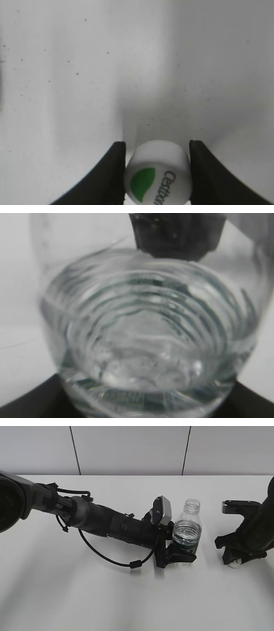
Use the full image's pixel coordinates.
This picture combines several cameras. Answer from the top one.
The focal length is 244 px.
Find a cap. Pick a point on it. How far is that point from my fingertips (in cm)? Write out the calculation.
Where the fingertips would meet: pixel (158, 161), depth: about 12.1 cm
Cap: pixel (158, 174), depth: about 10.3 cm
Forward = object depth - fingertip depth = 10.3 - 12.1 = -1.8 cm
Right of the fingertips: about 0.0 cm
Down from the fingertips: about 0.2 cm
Straight-line distance = sqrt(forward^2 + right^2 + down^2) = sqrt((-1.8)^2 + 0.0^2 + 0.2^2) = 1.8 cm
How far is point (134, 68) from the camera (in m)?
0.117
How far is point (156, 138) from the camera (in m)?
0.126
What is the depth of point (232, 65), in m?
0.112
